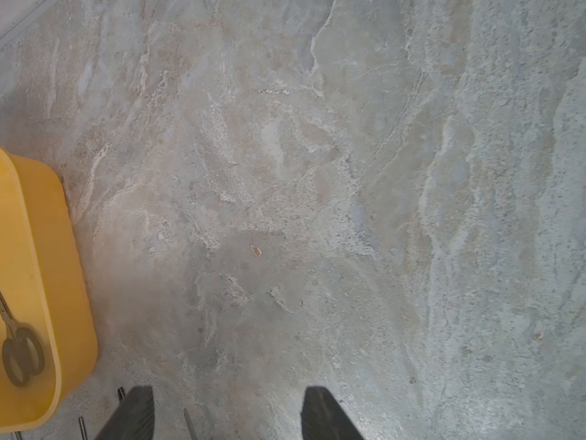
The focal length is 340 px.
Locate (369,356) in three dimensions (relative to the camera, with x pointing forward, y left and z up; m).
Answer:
(0.294, -0.056, -0.100)

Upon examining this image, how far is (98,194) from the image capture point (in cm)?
32.1

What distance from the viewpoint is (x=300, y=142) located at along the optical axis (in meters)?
0.291

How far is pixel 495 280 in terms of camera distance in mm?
279

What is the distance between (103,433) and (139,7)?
35.0cm

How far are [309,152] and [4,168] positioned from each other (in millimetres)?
322

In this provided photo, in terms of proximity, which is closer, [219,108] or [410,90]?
[410,90]

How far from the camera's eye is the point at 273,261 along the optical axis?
0.300 meters

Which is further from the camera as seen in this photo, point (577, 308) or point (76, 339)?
point (76, 339)

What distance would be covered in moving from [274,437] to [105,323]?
193 millimetres

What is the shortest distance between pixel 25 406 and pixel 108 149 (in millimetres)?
260

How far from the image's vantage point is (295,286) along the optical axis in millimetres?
299

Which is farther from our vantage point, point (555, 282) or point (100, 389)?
point (100, 389)

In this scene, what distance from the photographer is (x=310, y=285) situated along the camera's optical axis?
0.297 m

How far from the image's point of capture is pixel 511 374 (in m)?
0.281

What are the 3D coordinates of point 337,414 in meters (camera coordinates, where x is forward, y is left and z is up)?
(0.087, -0.009, -0.043)

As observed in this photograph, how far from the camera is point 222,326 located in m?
0.310

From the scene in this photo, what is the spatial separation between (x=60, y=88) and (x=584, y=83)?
0.441m

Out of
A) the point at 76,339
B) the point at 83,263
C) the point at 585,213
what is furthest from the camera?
the point at 83,263

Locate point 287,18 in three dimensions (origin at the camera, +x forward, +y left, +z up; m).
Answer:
(0.285, 0.007, 0.158)

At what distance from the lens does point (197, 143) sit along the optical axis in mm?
303

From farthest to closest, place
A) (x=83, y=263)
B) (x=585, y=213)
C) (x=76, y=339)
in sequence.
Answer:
(x=83, y=263)
(x=76, y=339)
(x=585, y=213)

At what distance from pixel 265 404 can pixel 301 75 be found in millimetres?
266
